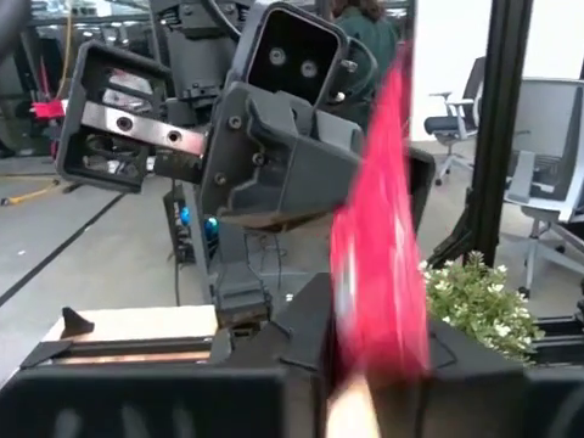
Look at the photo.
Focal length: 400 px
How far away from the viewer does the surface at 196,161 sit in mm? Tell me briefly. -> Estimated at 186mm.
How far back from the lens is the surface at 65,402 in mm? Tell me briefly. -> The surface at 65,402 sits about 36mm away.
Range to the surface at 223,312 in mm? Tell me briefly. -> Somewhere near 585mm.
